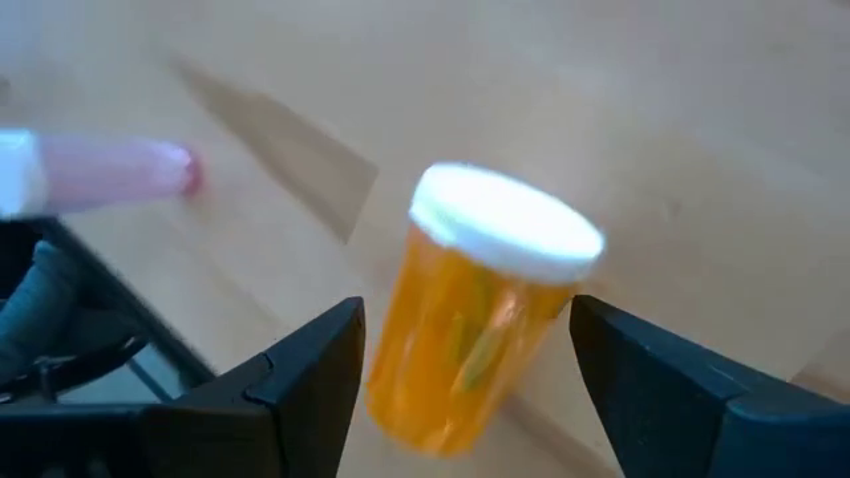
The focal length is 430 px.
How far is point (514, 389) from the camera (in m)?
0.137
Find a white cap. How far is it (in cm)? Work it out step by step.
Position in the image: (21, 171)
Edges: (23, 130), (23, 217)
Span in the image = 217 - 130 = 87 px
Physical span: about 2.7 cm
Distance from the camera = focal length * physical span / span in the image = 430 * 2.7 / 87 = 13.3 cm
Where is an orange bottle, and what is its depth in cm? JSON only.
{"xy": [502, 247], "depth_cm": 9.3}
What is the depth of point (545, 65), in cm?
11.6
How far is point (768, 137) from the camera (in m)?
0.097
